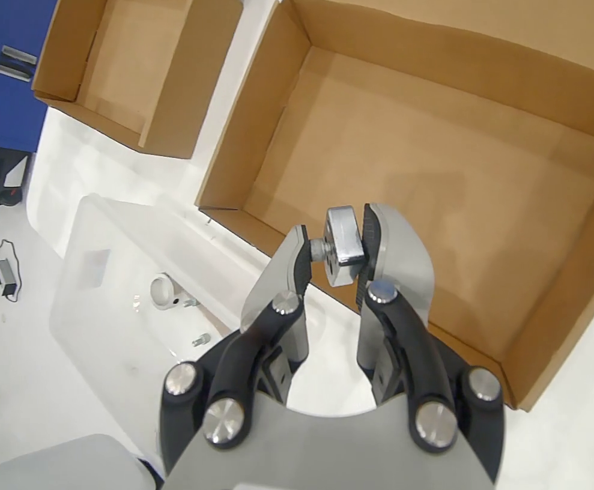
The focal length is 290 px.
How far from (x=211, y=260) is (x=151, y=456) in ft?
0.674

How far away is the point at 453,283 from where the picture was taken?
24.8 centimetres

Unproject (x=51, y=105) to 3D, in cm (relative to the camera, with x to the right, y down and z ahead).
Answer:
(-36.6, -20.6, 42.7)

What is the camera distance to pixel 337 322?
0.306m

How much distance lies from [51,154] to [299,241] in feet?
2.153

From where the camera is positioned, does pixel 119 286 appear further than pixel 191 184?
Yes

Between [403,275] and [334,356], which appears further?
[334,356]

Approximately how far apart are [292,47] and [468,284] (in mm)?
287

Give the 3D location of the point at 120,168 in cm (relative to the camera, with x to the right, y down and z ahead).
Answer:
(-27.1, -11.9, 45.7)

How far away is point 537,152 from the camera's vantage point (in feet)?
0.698

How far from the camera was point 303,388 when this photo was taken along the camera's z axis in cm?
32.9

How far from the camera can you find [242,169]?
31.2 centimetres

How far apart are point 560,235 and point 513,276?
0.049 m

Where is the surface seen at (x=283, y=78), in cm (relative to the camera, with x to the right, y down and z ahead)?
(-1.1, -17.6, 29.3)

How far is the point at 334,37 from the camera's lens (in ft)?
0.855

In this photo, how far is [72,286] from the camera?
0.376m

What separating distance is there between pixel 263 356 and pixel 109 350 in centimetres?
40.5

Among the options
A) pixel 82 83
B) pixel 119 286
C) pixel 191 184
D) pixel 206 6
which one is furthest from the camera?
pixel 82 83

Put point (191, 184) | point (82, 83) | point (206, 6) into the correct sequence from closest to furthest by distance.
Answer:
1. point (206, 6)
2. point (191, 184)
3. point (82, 83)

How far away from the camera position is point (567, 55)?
6.02 inches

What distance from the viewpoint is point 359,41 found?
24.7 cm

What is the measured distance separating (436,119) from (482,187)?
74 mm

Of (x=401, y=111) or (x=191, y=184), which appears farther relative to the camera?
(x=191, y=184)
